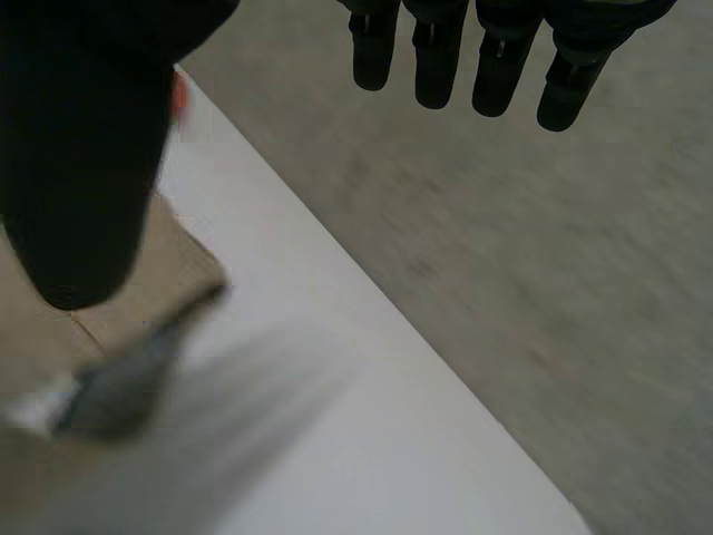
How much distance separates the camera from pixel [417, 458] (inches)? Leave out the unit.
17.4
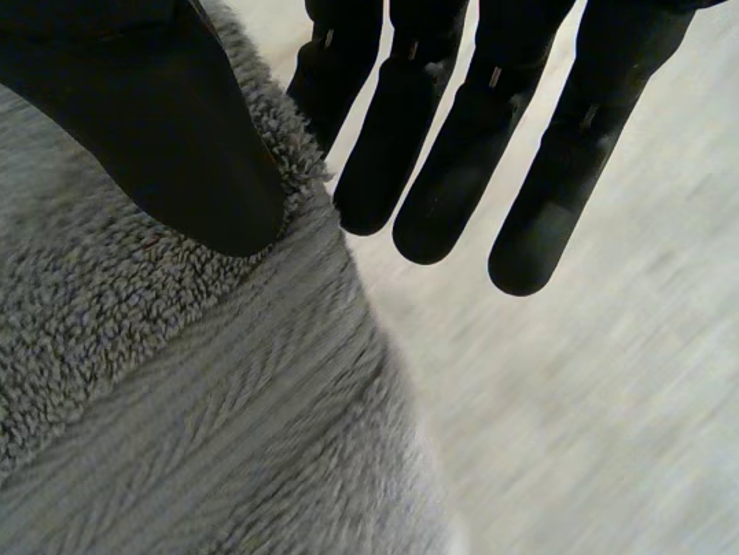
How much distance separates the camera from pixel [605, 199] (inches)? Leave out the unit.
25.7
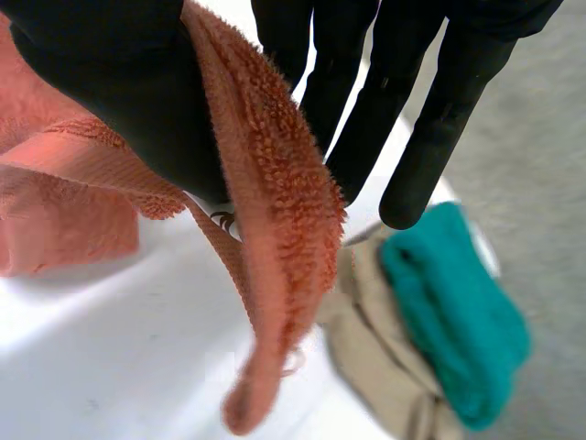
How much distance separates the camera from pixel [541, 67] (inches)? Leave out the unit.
21.1
